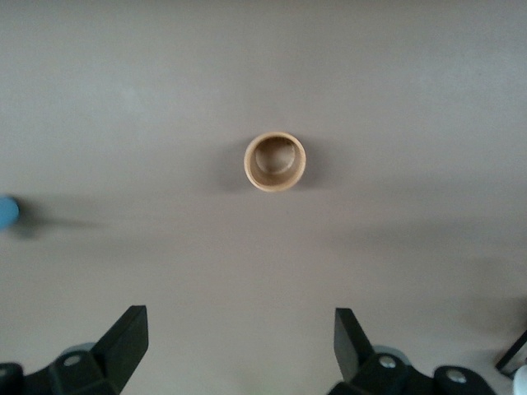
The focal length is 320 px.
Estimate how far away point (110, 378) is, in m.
0.116
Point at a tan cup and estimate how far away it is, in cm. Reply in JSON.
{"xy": [275, 155], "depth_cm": 53.7}
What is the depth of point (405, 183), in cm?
54.9
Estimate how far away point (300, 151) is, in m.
0.432
